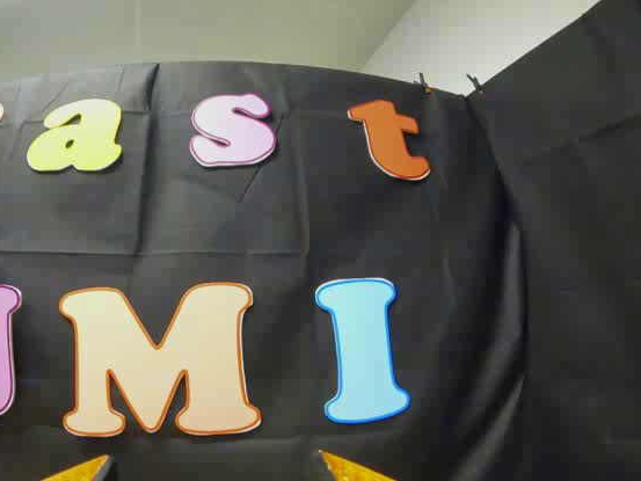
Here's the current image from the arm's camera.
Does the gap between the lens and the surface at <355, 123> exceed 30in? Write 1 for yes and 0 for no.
1
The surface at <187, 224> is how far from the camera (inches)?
Around 26.8in.
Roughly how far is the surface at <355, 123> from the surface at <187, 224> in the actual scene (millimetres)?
Around 518mm.
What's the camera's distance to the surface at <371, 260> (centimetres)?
Around 74.6cm.
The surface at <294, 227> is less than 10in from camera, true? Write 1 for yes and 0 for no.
0
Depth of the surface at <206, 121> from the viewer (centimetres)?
Around 81.0cm.
